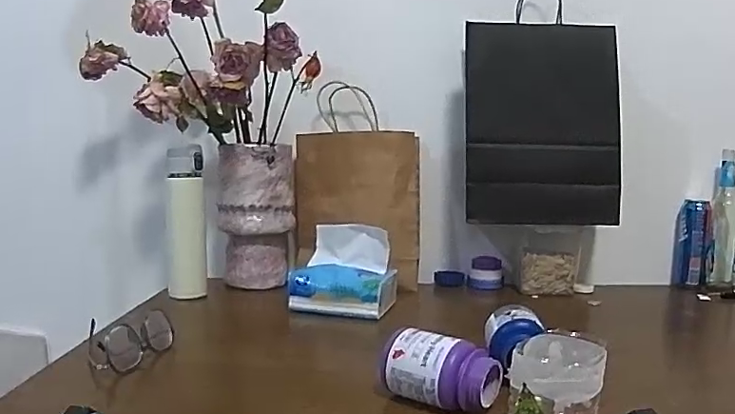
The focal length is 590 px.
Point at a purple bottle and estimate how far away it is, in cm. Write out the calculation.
Position in the image: (429, 367)
Edges: (431, 405), (449, 336)
Apparent span = sqrt((449 - 431)^2 + (405 - 336)^2) = 71 px
Physical span: about 6.1 cm
Distance = focal length * physical span / apparent span = 590 * 6.1 / 71 = 50.7 cm
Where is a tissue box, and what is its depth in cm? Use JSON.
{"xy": [318, 290], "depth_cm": 80.4}
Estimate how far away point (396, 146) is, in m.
0.966
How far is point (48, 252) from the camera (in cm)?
107.9
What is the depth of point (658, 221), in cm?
100.7
